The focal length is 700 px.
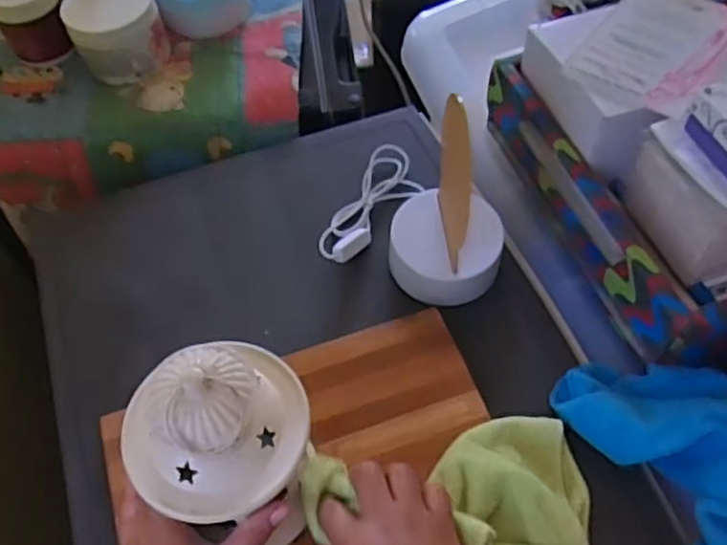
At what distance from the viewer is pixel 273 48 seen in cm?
73.5

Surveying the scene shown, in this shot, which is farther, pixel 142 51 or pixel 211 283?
pixel 142 51

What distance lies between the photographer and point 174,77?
0.727 m

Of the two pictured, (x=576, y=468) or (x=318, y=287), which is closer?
(x=576, y=468)

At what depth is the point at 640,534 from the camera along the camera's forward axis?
0.482 m

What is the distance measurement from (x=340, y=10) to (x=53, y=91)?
331 mm

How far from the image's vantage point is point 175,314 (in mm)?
589

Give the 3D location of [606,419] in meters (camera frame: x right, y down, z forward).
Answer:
(0.174, 0.105, 0.501)

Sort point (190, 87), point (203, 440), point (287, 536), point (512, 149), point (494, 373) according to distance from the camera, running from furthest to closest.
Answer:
1. point (190, 87)
2. point (512, 149)
3. point (494, 373)
4. point (287, 536)
5. point (203, 440)

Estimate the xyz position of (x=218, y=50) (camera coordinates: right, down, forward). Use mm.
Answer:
(-155, -237, 746)

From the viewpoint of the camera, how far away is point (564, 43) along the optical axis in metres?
0.583

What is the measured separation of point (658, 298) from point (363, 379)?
223 mm

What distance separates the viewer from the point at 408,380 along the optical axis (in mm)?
536

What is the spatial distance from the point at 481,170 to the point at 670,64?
0.200 meters

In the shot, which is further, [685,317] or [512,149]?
[512,149]

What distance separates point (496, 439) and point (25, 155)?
20.79 inches

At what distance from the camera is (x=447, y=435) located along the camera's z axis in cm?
50.9

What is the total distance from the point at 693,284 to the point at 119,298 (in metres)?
0.464

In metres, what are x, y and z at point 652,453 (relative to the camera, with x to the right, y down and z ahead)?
(0.199, 0.125, 0.480)

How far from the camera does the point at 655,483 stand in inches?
19.85

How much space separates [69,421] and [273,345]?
0.167 metres

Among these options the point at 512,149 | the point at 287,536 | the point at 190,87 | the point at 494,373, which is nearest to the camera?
the point at 287,536

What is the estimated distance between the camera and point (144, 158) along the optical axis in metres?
0.712
